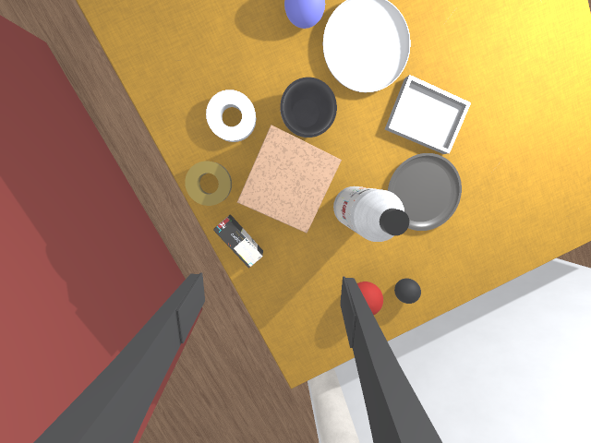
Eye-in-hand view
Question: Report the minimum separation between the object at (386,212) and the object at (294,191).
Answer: 31mm.

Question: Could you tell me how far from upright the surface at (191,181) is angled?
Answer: 90°.

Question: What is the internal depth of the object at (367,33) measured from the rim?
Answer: 14mm.

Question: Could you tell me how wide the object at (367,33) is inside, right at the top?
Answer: 132mm.

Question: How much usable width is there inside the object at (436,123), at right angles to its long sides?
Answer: 73mm.

